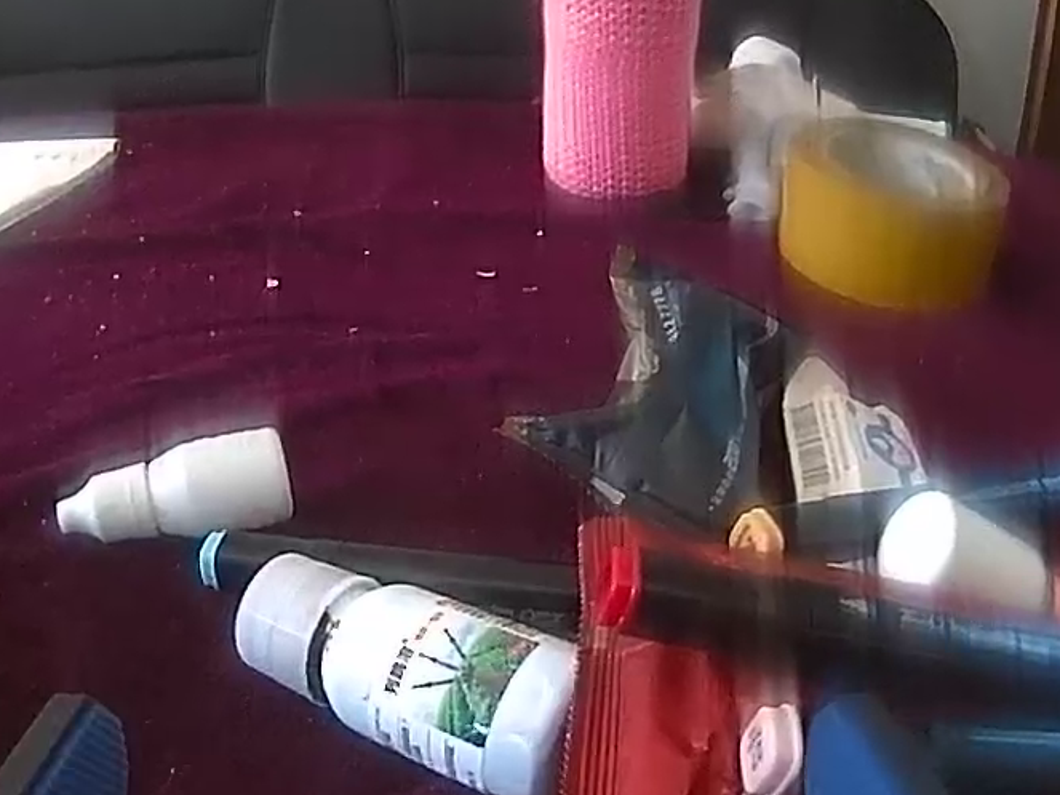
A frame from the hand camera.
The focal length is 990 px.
In a horizontally mirrored copy of this shot, the yellow tape roll seen at (896, 218) sits on which side of the white bottle seen at (461, 687), right or left?
A: left
B: right
A
If you ran np.flipud on the photo, which side would the clutter seen at (203, 485) appear on, left or right?
A: right
B: left
B
Would a camera move just long enough to touch the yellow tape roll seen at (896, 218) be too short to touch the clutter seen at (203, 485)?
A: yes
B: no
B
Of the statements the yellow tape roll seen at (896, 218) is nearer or the white bottle seen at (461, 687) is nearer, regarding closeness to the lens, which one holds?
A: the white bottle is nearer
B: the yellow tape roll is nearer
A
Seen by the camera, which item is not farther left, the white bottle seen at (461, 687) or the yellow tape roll seen at (896, 218)?
A: the white bottle
B: the yellow tape roll
B
